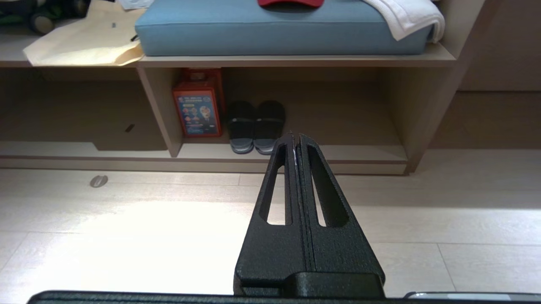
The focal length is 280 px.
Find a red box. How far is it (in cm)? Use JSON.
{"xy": [194, 93], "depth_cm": 88.3}
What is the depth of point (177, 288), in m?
0.699
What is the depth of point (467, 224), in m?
0.819
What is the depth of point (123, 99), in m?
1.193
